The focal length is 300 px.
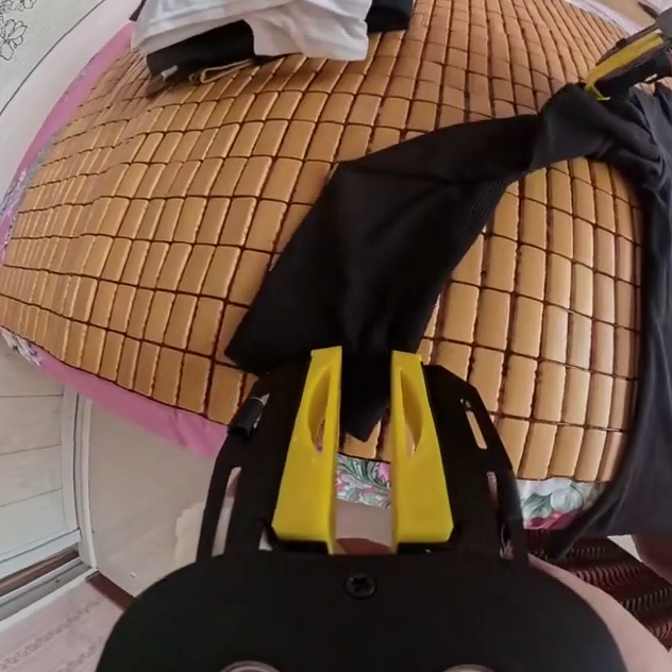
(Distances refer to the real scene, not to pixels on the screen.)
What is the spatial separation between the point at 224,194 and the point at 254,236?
6.4cm

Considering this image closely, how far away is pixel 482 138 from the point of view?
0.226m

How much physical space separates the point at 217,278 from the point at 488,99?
344mm

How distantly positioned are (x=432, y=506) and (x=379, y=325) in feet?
0.530

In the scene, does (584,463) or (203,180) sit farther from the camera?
(203,180)

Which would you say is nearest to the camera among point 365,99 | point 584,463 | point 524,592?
point 524,592

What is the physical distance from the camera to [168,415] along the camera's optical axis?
0.253 meters

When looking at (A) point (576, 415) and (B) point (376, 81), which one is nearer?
(A) point (576, 415)

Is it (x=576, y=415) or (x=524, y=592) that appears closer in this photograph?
(x=524, y=592)

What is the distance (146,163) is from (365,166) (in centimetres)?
27.3

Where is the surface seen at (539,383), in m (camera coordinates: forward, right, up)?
(0.200, 0.161, -0.037)

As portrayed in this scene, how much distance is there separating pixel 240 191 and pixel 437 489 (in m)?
0.287

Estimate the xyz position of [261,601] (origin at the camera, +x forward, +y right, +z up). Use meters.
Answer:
(0.041, -0.016, -0.048)

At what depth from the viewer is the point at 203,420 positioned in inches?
9.41

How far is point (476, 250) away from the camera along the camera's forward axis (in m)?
0.223

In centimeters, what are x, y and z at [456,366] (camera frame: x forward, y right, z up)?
(21.0, 9.0, -2.2)

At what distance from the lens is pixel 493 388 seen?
0.204m

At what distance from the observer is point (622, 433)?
0.179 metres

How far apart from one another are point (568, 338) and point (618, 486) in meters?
0.154

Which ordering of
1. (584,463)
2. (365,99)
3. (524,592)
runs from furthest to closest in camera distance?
(365,99) > (584,463) > (524,592)

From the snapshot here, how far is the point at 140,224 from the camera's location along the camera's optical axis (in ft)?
0.924

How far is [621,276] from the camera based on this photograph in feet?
0.665

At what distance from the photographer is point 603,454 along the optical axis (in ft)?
0.592
